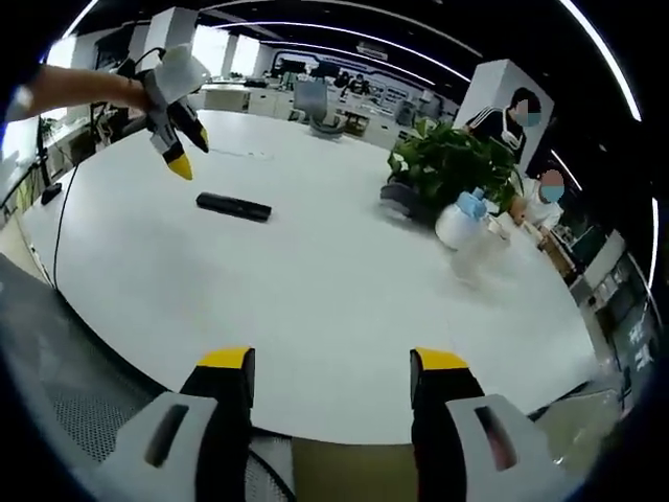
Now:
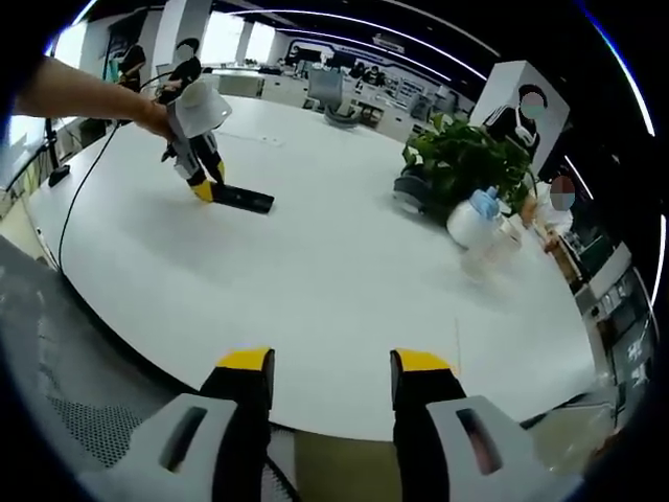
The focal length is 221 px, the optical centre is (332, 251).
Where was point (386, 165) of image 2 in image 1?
[373, 173]
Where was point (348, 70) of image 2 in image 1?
[333, 80]
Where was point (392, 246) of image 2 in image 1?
[382, 252]
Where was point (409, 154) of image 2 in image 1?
[394, 161]
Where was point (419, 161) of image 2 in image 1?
[404, 167]
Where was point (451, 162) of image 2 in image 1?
[436, 167]
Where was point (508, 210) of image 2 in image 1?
[496, 210]
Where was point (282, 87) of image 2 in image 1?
[268, 99]
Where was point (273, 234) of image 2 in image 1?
[264, 246]
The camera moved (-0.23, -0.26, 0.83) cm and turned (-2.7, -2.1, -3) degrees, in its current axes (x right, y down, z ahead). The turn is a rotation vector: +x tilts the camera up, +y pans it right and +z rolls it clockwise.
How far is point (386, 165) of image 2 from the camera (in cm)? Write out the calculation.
Same point in image 1: (373, 173)
Lens distortion: small
Corrected for the turn = (373, 173) rotated by (2.7, 2.1, 3) degrees = (387, 163)
Shift in y = 163 - 165 = -2 px, too small to triangulate
Estimated depth: about 68.7 cm
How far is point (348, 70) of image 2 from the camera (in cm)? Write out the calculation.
Same point in image 1: (333, 80)
Lens distortion: too large to triangulate
Estimated depth: about 377.1 cm
